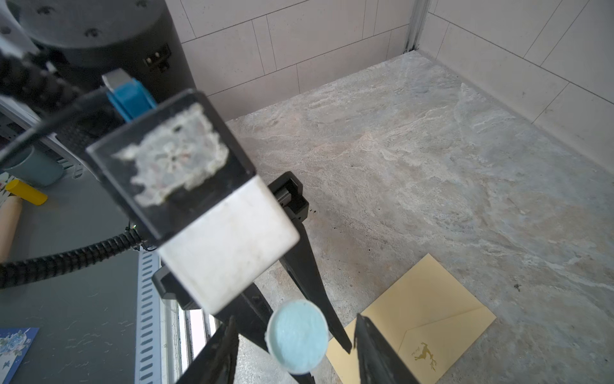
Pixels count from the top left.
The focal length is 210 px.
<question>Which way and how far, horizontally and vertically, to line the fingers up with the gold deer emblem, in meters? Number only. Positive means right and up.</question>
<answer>[0.180, -0.206]</answer>
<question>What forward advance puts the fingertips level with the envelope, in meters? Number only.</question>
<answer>0.147</answer>
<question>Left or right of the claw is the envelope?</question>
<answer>right</answer>
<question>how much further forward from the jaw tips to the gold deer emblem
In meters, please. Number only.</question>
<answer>0.118</answer>
